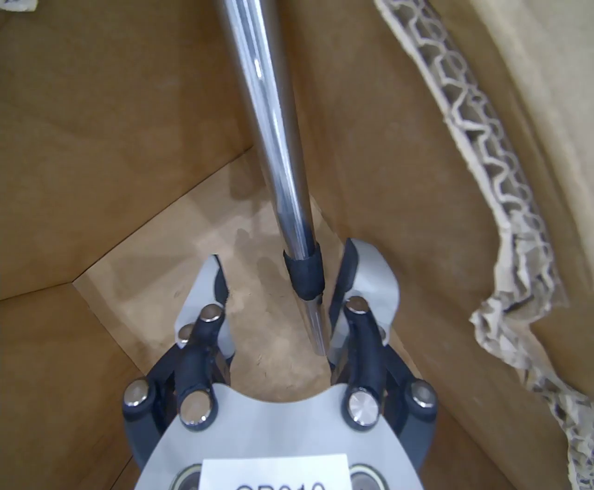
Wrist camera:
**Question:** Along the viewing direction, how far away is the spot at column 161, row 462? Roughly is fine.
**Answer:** 5 centimeters.

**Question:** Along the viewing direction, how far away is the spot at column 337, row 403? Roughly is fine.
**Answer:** 6 centimeters.

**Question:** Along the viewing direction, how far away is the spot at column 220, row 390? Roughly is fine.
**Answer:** 6 centimeters.

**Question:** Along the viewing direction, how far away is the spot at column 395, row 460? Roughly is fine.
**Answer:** 5 centimeters.

